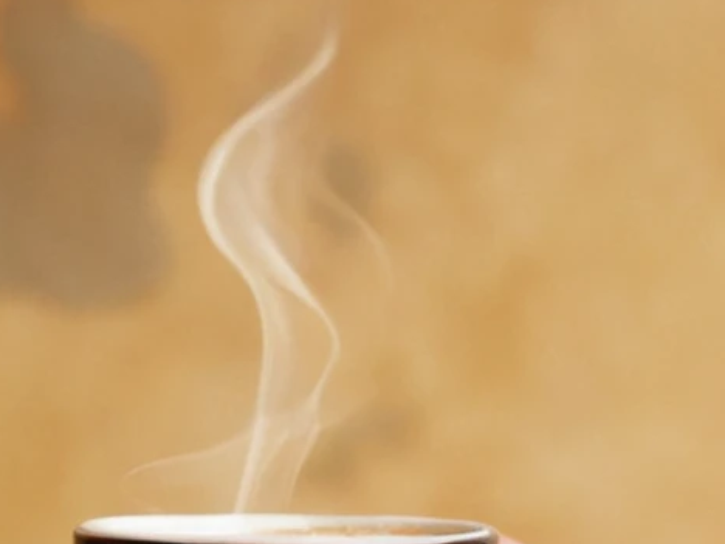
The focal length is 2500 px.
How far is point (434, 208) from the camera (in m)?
0.77
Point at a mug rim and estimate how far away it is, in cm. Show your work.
Pixel: (287, 521)
Opposite edges: (76, 529), (498, 533)
Apparent size = sqrt((498 - 76)**2 + (533 - 529)**2) = 422 px
True size ~ 9.4 cm
Distance from the camera = focal length * true size / apparent size = 2500 * 9.4 / 422 = 55.7 cm
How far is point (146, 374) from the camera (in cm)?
77.5
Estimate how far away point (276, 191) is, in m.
0.78
